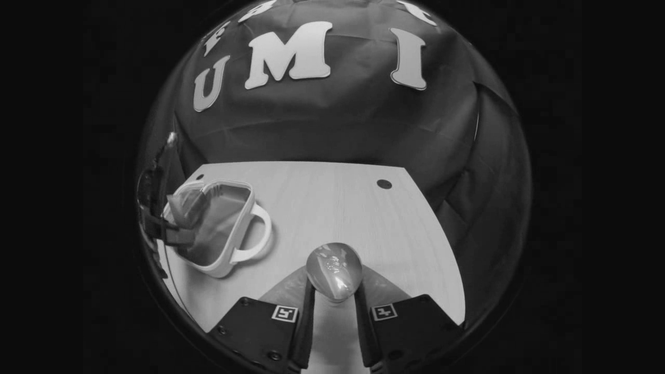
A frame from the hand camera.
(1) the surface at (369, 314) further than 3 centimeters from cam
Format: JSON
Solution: {"result": true}
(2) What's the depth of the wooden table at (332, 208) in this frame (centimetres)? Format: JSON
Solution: {"result_cm": 45.6}
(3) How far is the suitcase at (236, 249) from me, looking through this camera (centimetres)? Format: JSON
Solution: {"result_cm": 27.7}
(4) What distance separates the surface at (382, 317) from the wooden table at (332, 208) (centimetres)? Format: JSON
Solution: {"result_cm": 39.4}
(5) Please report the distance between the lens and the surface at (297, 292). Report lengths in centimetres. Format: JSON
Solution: {"result_cm": 9.8}
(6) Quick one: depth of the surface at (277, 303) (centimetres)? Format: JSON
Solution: {"result_cm": 8.3}
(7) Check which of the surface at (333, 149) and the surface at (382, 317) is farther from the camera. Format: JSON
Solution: {"result": "surface at (333, 149)"}
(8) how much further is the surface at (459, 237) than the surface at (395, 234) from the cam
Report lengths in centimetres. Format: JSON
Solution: {"result_cm": 40.0}
